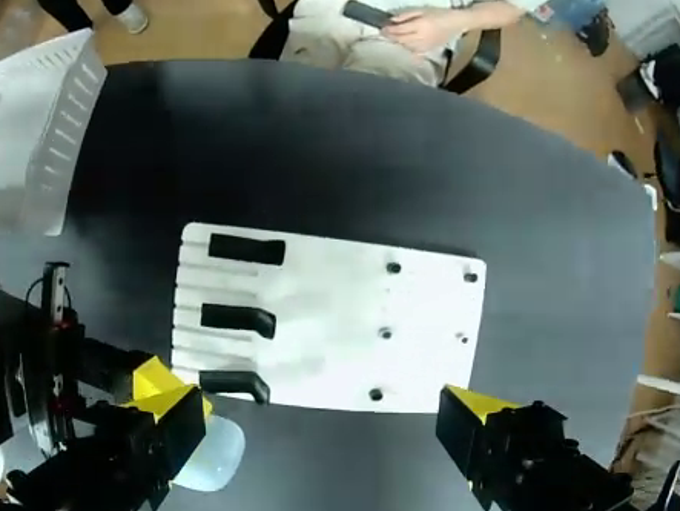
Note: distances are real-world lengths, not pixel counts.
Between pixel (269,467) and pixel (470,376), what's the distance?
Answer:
The distance is about 23.3 cm.
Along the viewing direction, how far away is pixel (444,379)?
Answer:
About 29.9 cm.
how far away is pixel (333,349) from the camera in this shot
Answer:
Somewhere near 29.1 cm.
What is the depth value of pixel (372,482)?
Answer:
I'd estimate 29.1 cm.
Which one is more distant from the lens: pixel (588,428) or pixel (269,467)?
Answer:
Pixel (588,428), I'd say.
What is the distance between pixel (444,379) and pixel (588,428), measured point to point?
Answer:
The distance is about 29.7 cm.
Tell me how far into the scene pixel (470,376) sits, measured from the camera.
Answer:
The camera is 30.4 cm from pixel (470,376).
